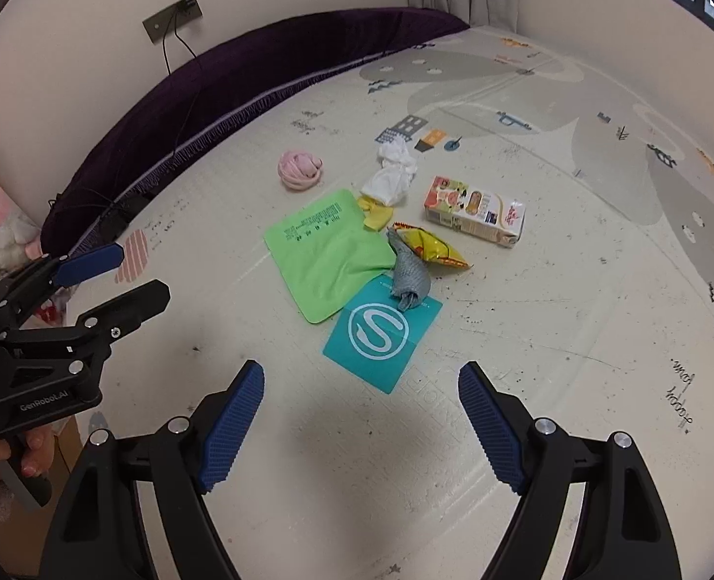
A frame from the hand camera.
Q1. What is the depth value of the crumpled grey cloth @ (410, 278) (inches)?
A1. 12.2 inches.

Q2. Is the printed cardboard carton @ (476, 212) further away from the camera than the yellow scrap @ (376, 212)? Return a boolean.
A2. False

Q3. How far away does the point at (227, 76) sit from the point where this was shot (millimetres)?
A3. 532 millimetres.

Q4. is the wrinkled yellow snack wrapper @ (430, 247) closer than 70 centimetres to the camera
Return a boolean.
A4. True

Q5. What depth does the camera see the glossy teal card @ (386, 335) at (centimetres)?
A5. 30.4 centimetres.

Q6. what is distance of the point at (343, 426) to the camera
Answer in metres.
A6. 0.290 metres.

